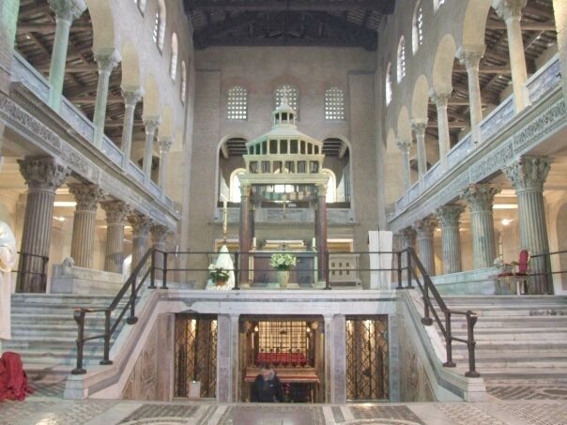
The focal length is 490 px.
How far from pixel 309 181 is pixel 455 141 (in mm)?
17430

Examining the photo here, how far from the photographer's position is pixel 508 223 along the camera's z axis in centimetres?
2708

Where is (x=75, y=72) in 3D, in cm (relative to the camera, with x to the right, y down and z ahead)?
(-910, -612, 2164)

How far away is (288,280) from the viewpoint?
52.2 feet

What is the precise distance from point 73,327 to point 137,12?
14.6 m

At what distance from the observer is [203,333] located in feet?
38.1

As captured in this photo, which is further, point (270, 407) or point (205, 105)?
point (205, 105)

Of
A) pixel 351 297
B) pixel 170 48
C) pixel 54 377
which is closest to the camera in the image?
pixel 54 377

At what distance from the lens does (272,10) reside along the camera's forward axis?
27891 mm

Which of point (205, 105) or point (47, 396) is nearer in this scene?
point (47, 396)

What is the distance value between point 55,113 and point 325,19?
2059 cm

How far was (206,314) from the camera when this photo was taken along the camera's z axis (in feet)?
36.0

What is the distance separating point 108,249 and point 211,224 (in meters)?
9.26

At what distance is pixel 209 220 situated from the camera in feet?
91.5

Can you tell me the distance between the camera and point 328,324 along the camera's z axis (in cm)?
1078

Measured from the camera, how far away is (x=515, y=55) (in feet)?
45.2

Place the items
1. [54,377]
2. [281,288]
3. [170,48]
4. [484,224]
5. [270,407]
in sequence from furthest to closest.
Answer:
1. [170,48]
2. [484,224]
3. [281,288]
4. [54,377]
5. [270,407]

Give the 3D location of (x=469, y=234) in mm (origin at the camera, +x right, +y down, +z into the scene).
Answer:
(11561, 1340, 30688)

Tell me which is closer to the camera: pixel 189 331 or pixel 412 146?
pixel 189 331

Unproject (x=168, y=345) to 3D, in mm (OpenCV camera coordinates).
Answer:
(-2394, 2775, 10297)

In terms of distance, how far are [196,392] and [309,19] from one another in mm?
25380

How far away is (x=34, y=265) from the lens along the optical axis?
12.9 metres

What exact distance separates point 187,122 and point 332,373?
66.4 feet
